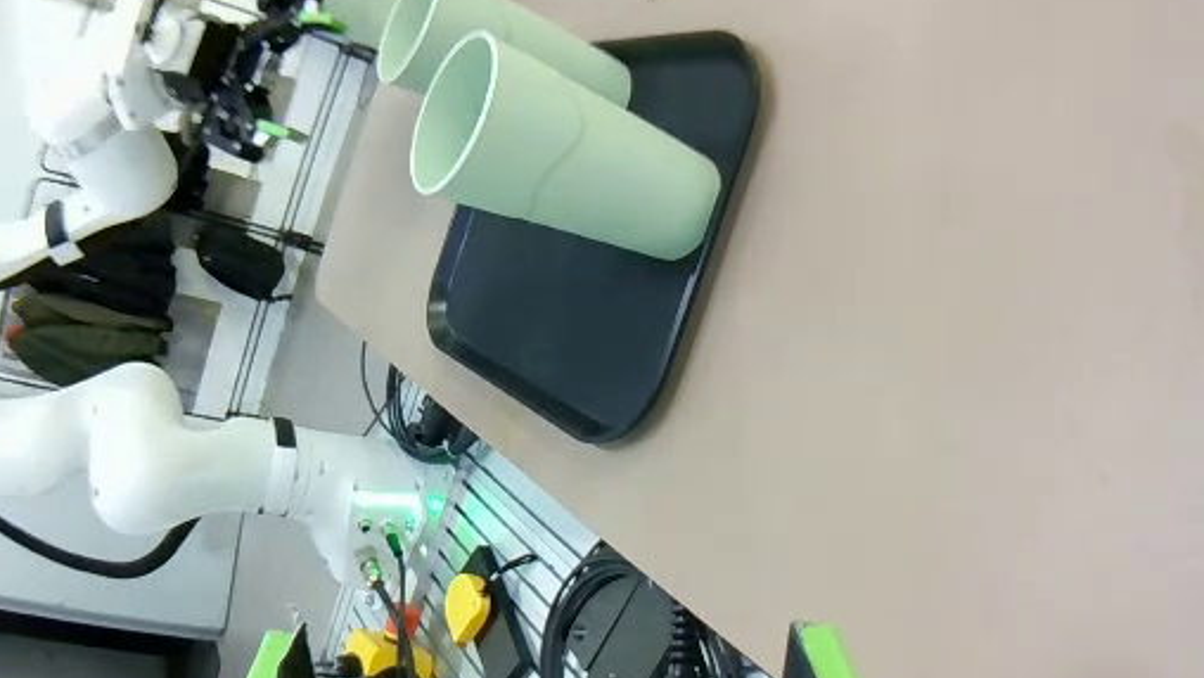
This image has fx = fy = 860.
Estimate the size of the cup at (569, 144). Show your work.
Physical size ≈ 16.8 cm
Edge pixels: (424, 105), (719, 185)
Apparent size = √((719 - 424)² + (185 - 105)²) = 306 px
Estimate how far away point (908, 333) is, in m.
0.350
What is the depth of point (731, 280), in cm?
45.3
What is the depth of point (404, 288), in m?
0.845
